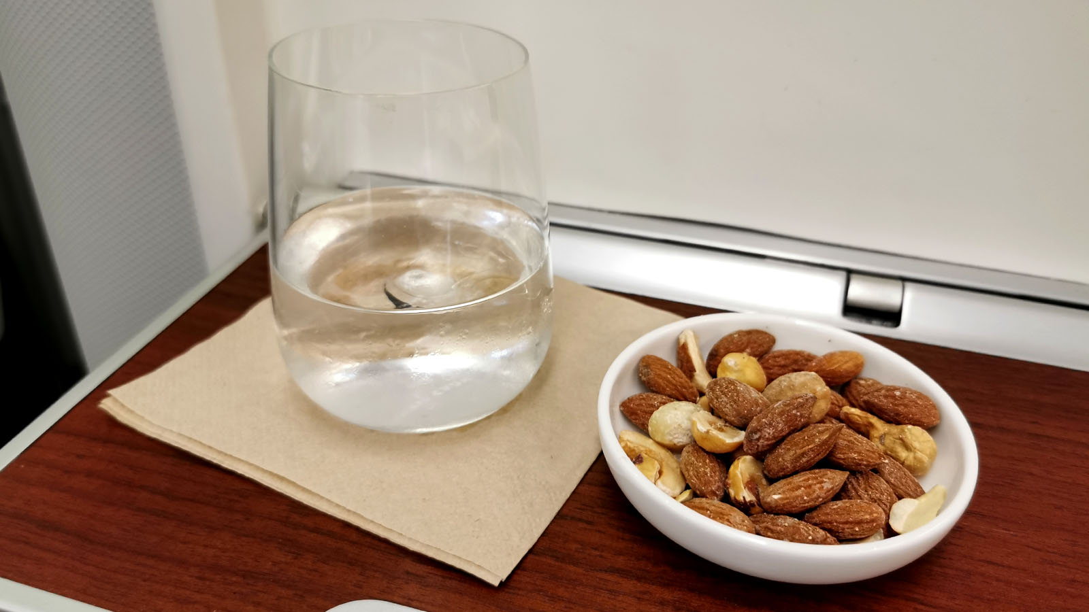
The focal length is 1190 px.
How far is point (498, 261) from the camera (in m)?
0.33
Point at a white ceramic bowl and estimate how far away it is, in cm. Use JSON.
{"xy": [768, 549], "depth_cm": 26.6}
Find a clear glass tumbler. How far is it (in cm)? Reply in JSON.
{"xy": [406, 220], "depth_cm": 34.1}
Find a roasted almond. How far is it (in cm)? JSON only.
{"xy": [802, 491], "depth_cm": 28.5}
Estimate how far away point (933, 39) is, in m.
0.37
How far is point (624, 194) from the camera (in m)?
0.43
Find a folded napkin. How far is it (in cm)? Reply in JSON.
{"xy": [397, 470], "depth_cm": 31.8}
